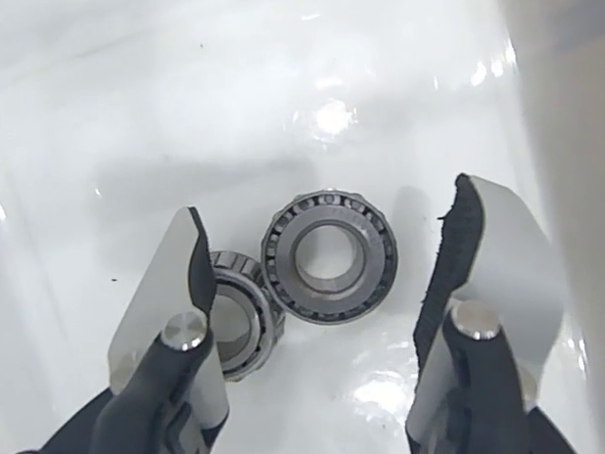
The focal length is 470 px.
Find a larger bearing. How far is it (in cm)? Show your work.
Location: (330, 259)
Edges: (260, 257), (397, 257)
Size in pixels = 397 - 260 = 137 px
Actual size ~ 3.8 cm
Depth = focal length * actual size / size in pixels = 470 * 3.8 / 137 = 13.0 cm
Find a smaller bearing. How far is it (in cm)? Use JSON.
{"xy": [235, 314], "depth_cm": 13.0}
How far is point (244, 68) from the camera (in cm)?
13.9
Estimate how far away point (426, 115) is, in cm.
14.1
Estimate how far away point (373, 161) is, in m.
0.14
